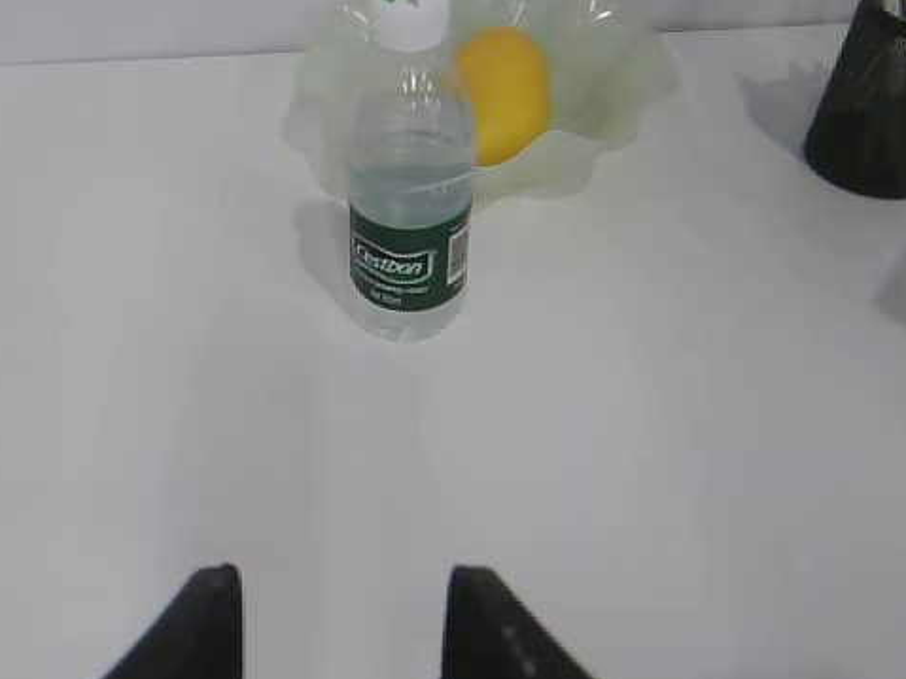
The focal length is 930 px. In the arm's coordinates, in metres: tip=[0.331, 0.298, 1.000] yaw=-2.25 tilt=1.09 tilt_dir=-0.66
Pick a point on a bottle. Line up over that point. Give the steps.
Bottle: pixel (409, 154)
Where the gripper would land: below the image
Gap right in the image ≈ 0.029 m
Gap up in the image ≈ 0.282 m
Image right, in the arm's axes = (cos(yaw), sin(yaw)) = (cos(-2.25), sin(-2.25)) = (-0.628, -0.778)
Image up, in the arm's axes = (-sin(yaw), cos(yaw)) = (0.778, -0.628)
Move = gap right × image right + gap up × image up = 0.029 × (-0.628, -0.778) + 0.282 × (0.778, -0.628) = (0.201, -0.200) m
New position = tip + move = (0.331, 0.298) + (0.201, -0.200) = (0.532, 0.098) m
Distance to move = √(0.201² + (-0.200)²) = 0.284 m
Lined up already (within 0.02 m)? 0.284 ≥ 0.02, so no
